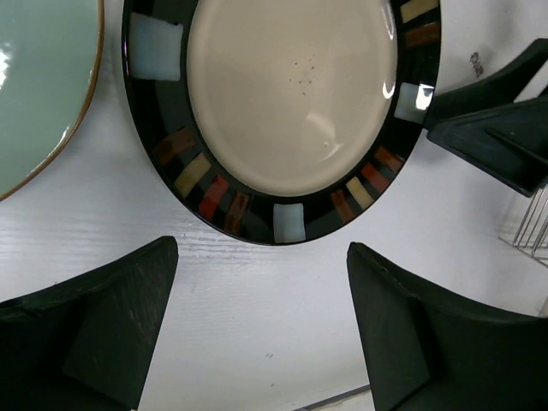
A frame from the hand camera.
* **sideways alignment to the plate located at column 280, row 110:** Right 0.9 centimeters
* **end effector approach distance the plate located at column 280, row 110:** 10.7 centimeters
